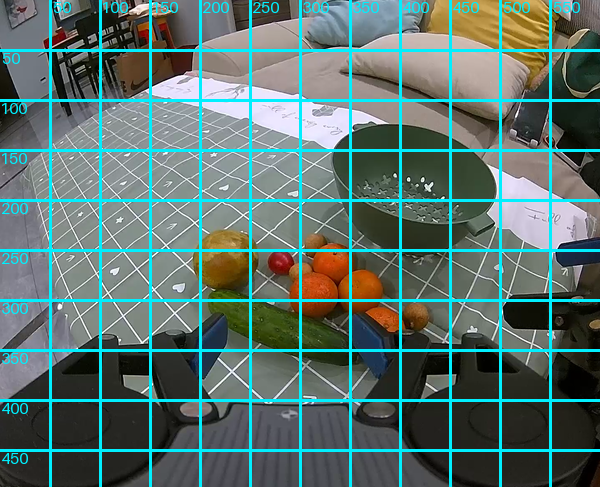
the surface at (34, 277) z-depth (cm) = 89
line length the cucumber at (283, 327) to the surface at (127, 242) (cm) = 27
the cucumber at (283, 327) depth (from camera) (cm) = 26
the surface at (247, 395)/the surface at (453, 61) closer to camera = surface at (247, 395)
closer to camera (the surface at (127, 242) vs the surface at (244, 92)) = surface at (127, 242)
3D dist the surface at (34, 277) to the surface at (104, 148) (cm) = 75
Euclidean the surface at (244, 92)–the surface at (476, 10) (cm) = 79
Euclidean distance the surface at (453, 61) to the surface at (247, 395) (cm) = 77
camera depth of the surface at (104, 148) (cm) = 59
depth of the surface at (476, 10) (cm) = 66
